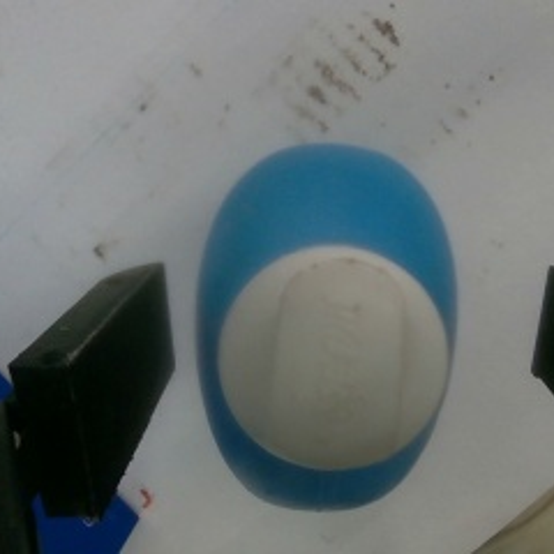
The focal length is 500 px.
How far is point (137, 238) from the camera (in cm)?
25.5
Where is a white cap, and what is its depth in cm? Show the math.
Pixel: (335, 352)
Edge pixels: (218, 357), (448, 357)
Size in pixels = 448 - 218 = 230 px
Physical size ≈ 3.1 cm
Depth = focal length × physical size / size in pixels = 500 × 3.1 / 230 = 6.7 cm
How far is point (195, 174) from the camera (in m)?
0.251
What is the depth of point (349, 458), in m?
0.067
